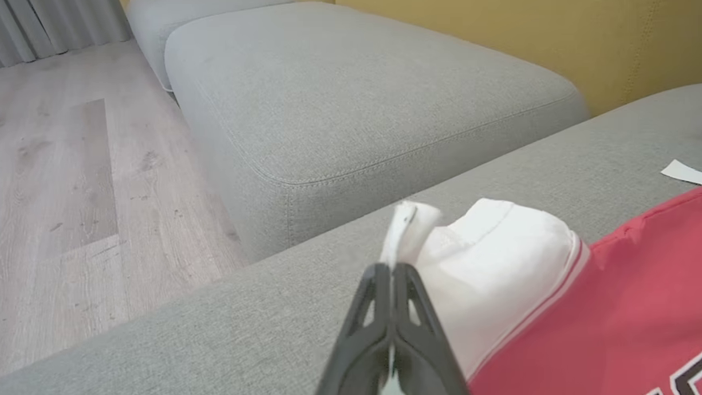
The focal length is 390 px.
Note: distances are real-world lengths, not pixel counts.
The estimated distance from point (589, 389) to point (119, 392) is 250 mm.
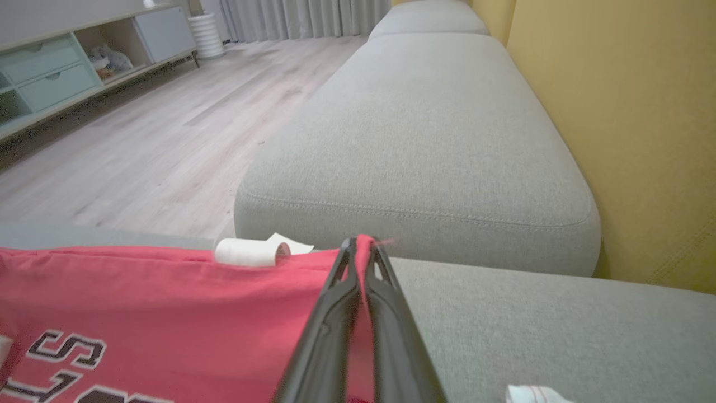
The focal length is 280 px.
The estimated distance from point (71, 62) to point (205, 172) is 1322 mm.
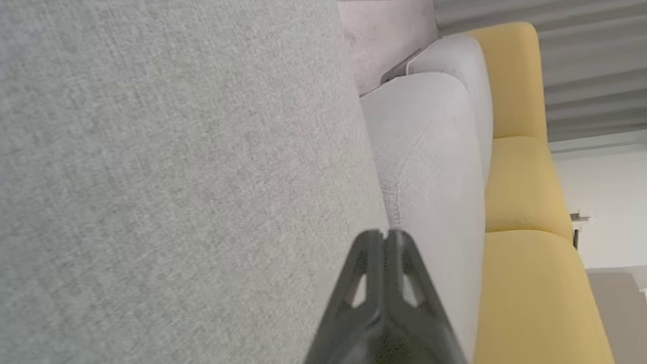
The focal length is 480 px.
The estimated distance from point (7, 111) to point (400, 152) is 610 mm.
